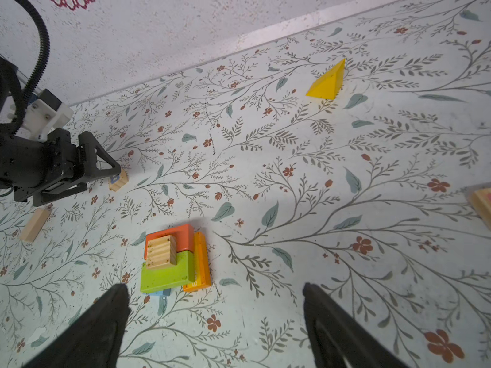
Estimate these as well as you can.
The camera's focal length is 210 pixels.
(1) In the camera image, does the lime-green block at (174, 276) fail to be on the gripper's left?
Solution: no
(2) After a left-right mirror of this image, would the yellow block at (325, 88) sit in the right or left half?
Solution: left
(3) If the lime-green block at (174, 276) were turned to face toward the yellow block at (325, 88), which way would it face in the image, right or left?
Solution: right
